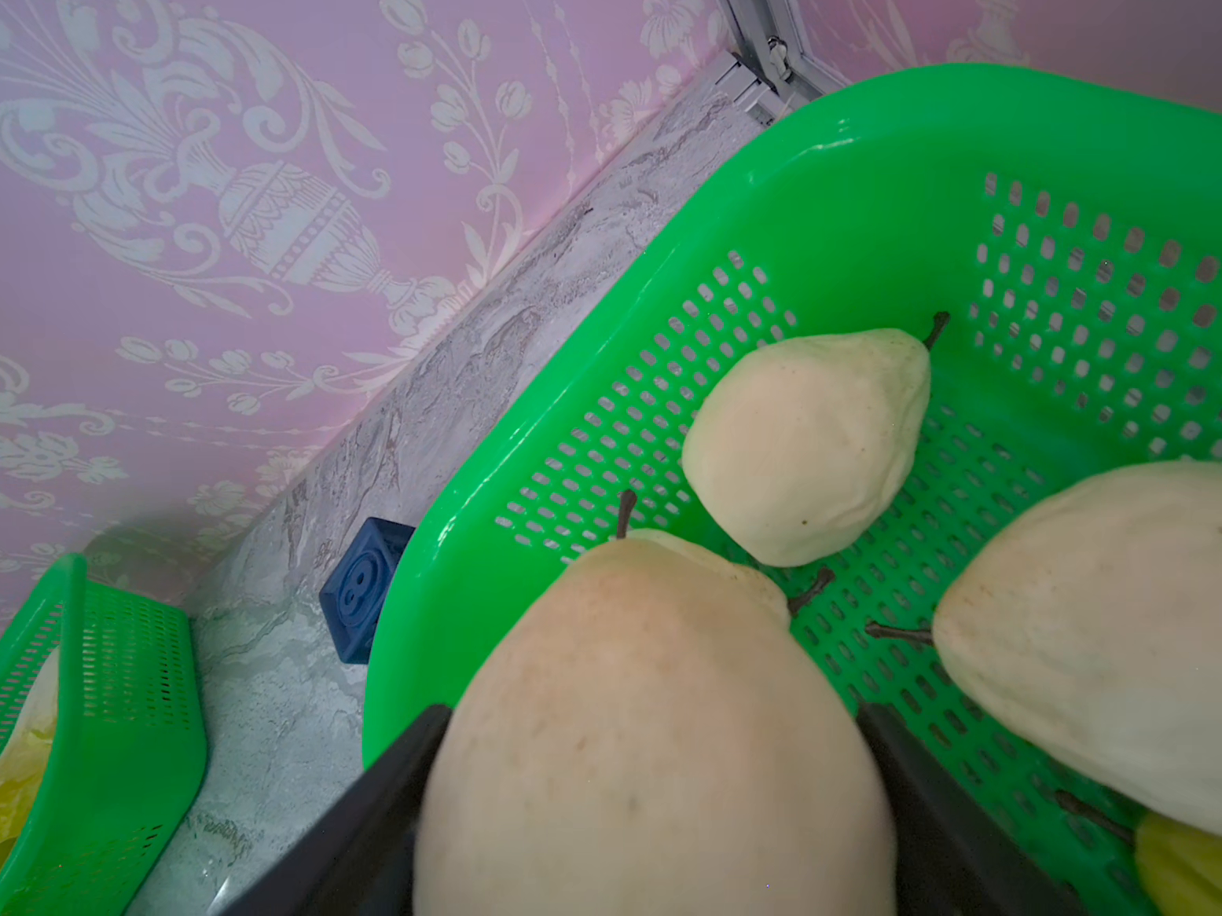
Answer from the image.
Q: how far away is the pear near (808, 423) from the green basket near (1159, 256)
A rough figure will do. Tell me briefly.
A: roughly 8 centimetres
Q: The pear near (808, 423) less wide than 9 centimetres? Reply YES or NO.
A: YES
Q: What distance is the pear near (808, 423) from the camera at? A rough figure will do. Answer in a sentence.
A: It's roughly 15 centimetres from the lens.
